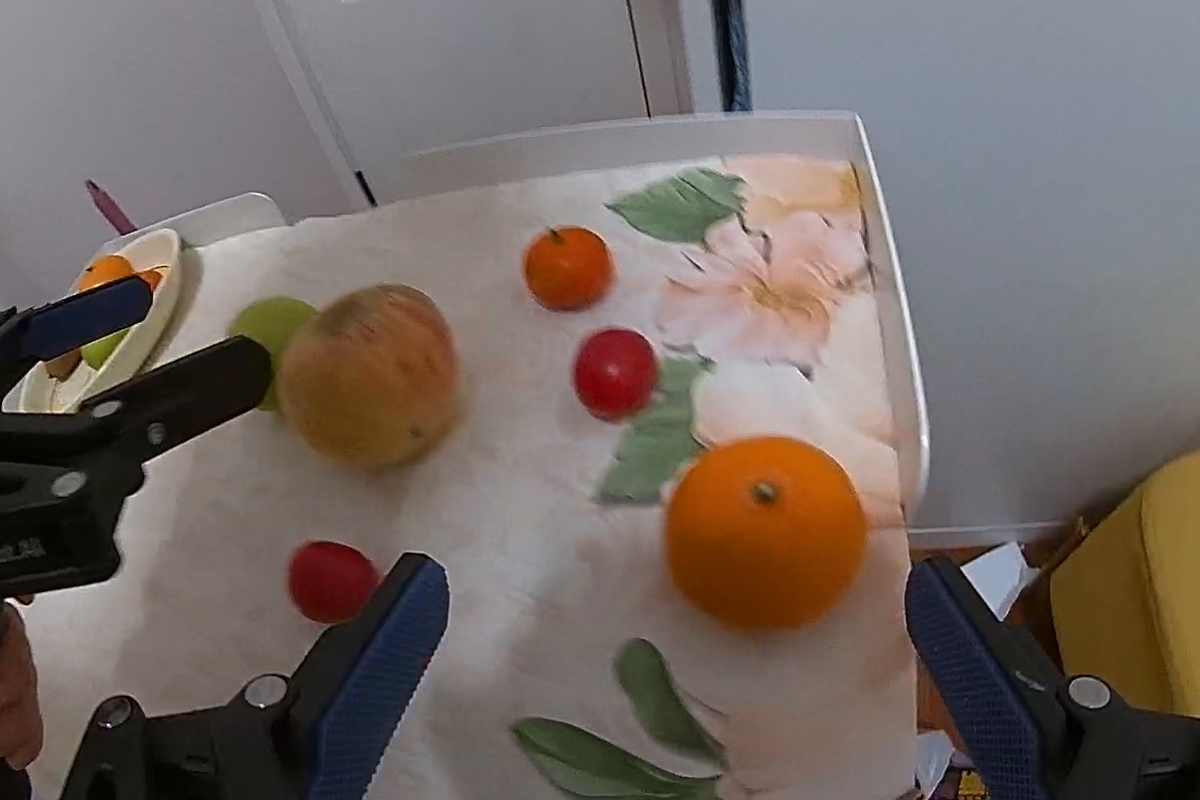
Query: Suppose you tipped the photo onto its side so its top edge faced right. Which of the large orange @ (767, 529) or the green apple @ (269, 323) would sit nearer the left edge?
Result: the large orange
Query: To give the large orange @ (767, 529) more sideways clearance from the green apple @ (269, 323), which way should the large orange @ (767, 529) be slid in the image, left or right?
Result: right
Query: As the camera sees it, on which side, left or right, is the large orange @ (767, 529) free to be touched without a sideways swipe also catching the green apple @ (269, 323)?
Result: right
